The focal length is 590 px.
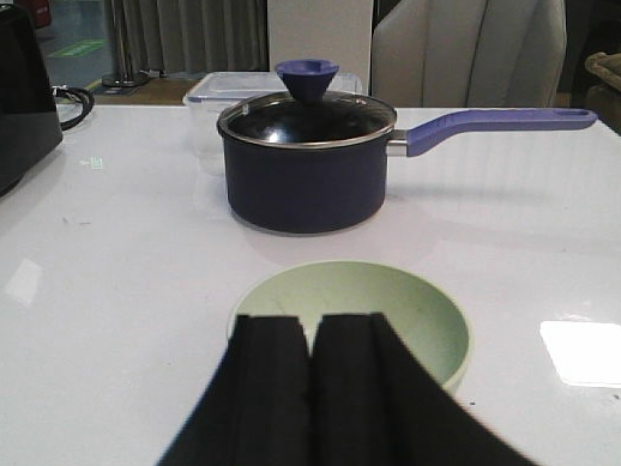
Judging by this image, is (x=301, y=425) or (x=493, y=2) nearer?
(x=301, y=425)

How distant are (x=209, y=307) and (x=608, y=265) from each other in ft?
1.08

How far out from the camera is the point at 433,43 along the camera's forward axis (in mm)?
1635

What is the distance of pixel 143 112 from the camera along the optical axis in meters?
0.89

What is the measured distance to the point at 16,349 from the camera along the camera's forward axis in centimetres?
40.4

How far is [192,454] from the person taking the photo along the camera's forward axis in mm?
76

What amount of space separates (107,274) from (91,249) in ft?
0.17

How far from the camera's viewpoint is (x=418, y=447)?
0.08 m

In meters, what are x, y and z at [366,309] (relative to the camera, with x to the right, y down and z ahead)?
(0.037, 0.051, 0.400)

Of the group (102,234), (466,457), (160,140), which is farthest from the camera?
(160,140)

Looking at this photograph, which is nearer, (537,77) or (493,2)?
(537,77)

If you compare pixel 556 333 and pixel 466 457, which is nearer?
pixel 466 457

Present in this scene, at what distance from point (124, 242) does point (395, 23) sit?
1.26 metres

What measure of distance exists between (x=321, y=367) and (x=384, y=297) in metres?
0.30

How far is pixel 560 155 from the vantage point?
0.72 m

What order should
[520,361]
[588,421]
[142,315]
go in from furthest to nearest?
[142,315] > [520,361] > [588,421]

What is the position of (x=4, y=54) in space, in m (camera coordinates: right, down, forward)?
(-0.316, -0.184, 0.598)

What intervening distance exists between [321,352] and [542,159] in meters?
0.67

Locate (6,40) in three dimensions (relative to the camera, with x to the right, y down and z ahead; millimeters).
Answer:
(-316, -201, 603)

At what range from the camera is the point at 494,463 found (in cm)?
7.5

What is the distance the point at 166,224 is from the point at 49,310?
0.15 m

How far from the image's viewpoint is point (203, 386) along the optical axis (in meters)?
0.37

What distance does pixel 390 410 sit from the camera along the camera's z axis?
0.09 meters
